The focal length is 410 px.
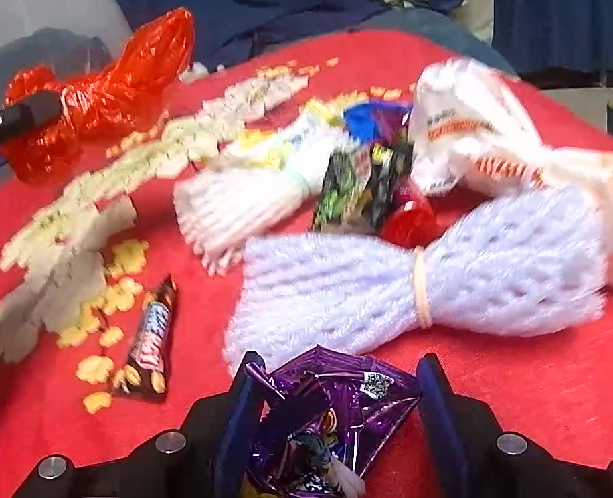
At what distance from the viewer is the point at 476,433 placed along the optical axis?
0.076 metres

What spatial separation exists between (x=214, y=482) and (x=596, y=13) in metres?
2.072

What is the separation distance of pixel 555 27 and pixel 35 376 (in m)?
1.998

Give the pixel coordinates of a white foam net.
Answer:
(244, 205)

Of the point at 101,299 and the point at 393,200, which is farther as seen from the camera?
the point at 101,299

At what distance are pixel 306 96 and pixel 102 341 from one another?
33.0 cm

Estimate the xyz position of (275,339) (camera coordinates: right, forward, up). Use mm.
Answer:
(-12, 153, -34)

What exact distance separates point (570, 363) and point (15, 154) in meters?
0.277

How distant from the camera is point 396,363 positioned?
15.3 cm

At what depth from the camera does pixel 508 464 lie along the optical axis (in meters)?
0.063

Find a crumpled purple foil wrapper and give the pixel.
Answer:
(324, 426)

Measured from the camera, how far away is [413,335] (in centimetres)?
16.0

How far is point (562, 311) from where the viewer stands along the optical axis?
11.4 centimetres

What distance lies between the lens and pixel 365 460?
4.14 inches

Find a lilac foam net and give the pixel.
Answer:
[433,276]

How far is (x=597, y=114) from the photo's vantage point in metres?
1.348

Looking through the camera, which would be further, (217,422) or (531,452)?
(217,422)

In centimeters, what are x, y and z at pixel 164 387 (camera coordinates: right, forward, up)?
(-6.3, 16.6, -6.0)

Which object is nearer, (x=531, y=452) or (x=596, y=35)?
(x=531, y=452)

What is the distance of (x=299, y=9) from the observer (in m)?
1.417
